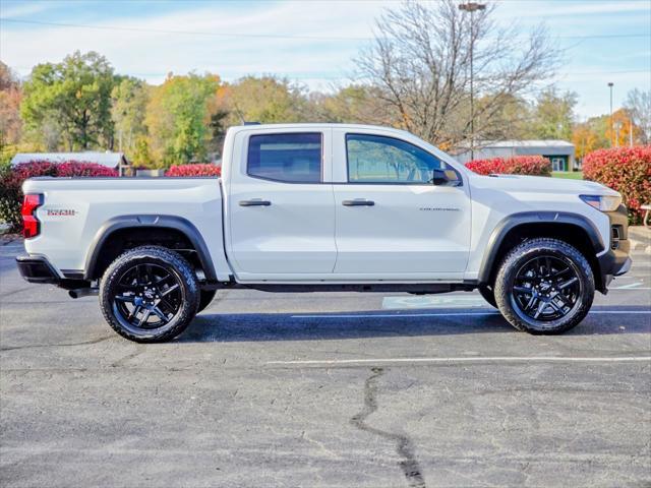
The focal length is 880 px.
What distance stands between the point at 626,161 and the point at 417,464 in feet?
54.4

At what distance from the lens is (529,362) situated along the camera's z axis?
7160 mm

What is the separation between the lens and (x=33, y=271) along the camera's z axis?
26.6 ft

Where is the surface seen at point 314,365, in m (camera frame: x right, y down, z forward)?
(-0.09, 0.99, 7.18)

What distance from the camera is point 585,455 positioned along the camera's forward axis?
192 inches

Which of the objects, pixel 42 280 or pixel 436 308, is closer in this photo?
pixel 42 280

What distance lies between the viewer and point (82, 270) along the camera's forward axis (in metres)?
8.14

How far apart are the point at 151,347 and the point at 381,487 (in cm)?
400

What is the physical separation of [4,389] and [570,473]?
4147mm

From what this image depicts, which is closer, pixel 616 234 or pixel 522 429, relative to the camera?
pixel 522 429

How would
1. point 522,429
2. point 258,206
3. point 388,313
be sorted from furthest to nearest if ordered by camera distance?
1. point 388,313
2. point 258,206
3. point 522,429

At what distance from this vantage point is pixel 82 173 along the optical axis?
24500 mm

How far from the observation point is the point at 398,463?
4812 millimetres

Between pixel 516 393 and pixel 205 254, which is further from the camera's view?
pixel 205 254

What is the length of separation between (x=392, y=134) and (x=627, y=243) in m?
2.47

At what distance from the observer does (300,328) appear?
883 cm

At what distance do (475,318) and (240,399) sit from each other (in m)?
3.82

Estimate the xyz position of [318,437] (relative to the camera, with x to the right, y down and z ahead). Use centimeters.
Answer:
(-4, 116, 527)

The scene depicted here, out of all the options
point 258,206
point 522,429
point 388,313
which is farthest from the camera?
point 388,313

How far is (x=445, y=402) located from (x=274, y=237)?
2.74m

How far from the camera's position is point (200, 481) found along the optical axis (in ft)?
15.0

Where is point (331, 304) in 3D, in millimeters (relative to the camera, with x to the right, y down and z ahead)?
(66, 714, 10359)

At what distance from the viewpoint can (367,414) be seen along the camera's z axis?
5.74m
